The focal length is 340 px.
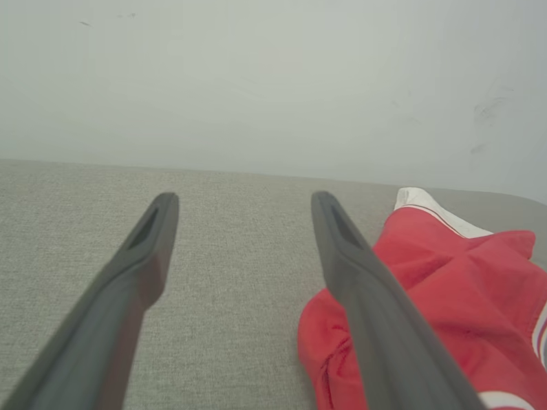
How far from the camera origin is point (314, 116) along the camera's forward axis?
67.4cm

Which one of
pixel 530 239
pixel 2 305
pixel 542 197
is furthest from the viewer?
pixel 542 197

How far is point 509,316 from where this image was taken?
0.26m

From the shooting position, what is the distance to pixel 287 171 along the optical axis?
28.45 inches

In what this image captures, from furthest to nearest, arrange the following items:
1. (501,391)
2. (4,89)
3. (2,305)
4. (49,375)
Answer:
(4,89) > (2,305) > (501,391) > (49,375)

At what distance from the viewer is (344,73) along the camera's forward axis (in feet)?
2.10

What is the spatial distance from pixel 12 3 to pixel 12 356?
0.54 m

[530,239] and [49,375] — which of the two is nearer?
[49,375]

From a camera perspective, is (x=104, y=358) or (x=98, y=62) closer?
(x=104, y=358)

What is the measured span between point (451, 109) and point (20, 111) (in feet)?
2.80

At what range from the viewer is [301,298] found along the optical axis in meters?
0.29

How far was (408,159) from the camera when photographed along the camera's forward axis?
2.562ft

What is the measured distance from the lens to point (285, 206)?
418 mm

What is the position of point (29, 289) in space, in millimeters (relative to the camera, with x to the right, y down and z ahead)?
(-180, 63, 241)

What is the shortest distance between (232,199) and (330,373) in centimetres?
24.8

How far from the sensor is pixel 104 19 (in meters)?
0.50

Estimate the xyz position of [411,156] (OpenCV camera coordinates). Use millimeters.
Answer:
(313, -112, 778)

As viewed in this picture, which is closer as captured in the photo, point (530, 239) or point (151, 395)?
point (151, 395)

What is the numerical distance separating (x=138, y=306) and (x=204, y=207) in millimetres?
311

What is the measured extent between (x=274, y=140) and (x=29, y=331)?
54.0 centimetres

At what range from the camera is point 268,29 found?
0.57 meters

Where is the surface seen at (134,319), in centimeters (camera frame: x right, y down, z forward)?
(-3.0, 2.4, 7.2)

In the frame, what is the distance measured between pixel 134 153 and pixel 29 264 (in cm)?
40.6
